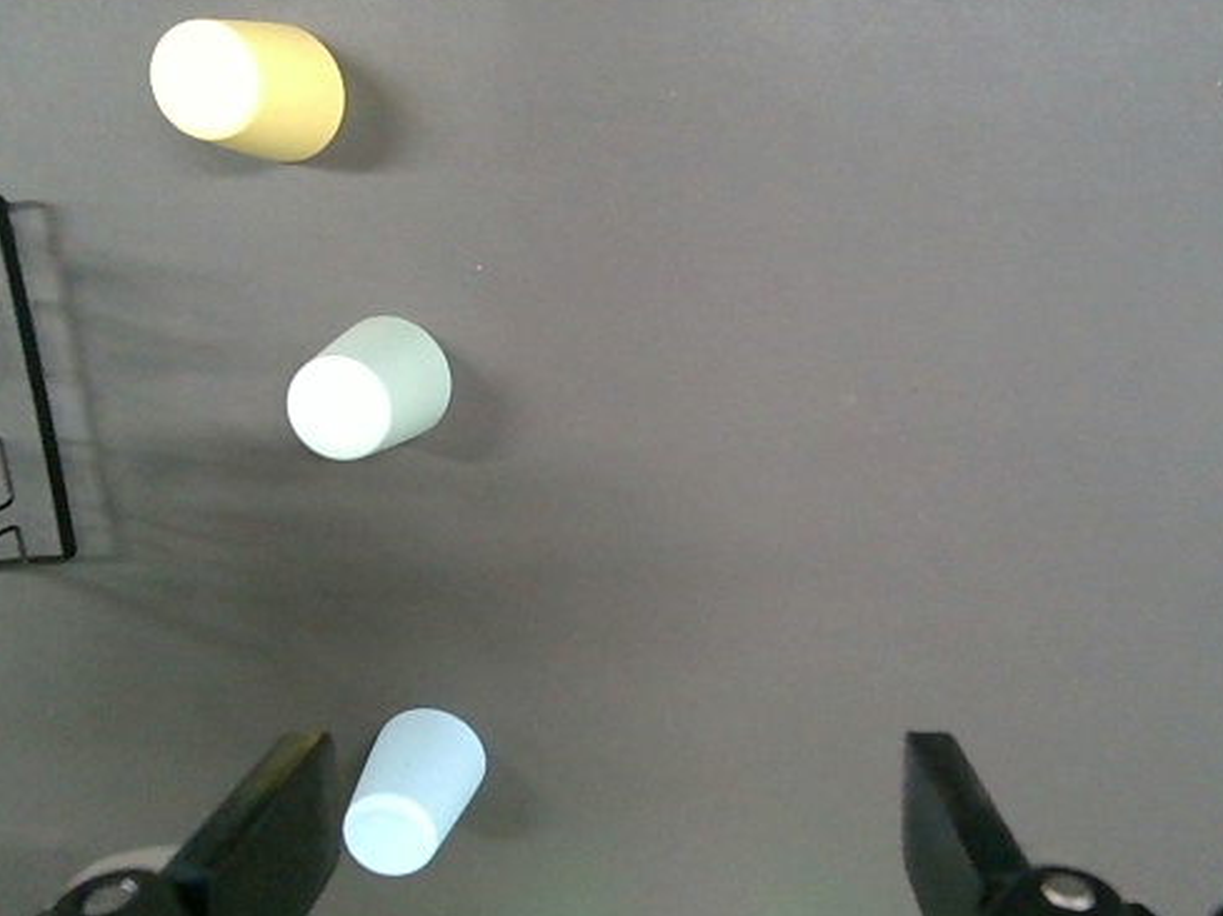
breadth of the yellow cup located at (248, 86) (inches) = 3
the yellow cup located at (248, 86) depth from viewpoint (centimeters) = 47
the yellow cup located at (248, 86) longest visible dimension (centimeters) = 10
